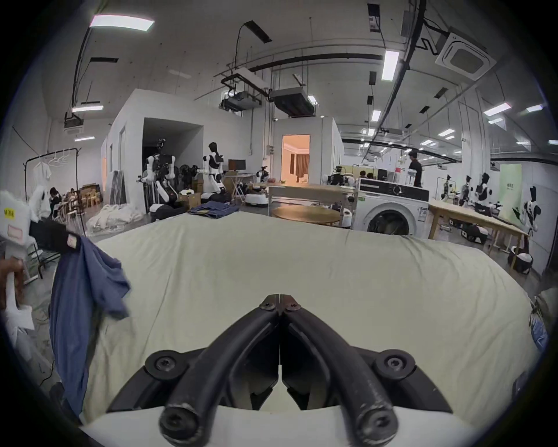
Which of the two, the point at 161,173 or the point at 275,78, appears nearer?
the point at 161,173

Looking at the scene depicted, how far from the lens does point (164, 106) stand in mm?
2816

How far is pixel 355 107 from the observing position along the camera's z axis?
6.351 meters

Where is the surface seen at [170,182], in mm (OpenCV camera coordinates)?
(-2051, -766, 2625)

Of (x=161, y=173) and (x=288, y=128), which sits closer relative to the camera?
(x=161, y=173)

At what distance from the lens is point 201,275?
0.397 m

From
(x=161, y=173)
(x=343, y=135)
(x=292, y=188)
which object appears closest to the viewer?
(x=292, y=188)

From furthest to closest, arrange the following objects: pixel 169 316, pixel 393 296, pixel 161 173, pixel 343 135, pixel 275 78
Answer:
1. pixel 343 135
2. pixel 275 78
3. pixel 161 173
4. pixel 393 296
5. pixel 169 316

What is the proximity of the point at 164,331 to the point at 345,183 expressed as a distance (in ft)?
8.853

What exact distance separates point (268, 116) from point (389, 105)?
15.164 ft

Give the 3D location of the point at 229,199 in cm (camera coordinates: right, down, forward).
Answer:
(-117.9, -56.6, 379.9)

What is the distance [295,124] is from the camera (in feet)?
18.763

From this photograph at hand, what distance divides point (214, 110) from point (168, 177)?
3.342m

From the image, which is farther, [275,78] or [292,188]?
[275,78]

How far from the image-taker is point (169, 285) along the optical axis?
1.109ft

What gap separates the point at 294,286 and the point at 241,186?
13.805 feet

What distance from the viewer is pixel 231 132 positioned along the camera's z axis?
5182 millimetres

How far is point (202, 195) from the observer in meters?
3.601

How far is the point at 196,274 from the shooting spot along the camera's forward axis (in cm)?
40.1

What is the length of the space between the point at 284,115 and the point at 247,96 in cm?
207.9

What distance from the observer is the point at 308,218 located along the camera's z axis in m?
1.548

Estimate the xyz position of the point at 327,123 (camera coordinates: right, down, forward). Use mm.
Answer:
(1822, -3750, 5291)

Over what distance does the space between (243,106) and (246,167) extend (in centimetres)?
238.0
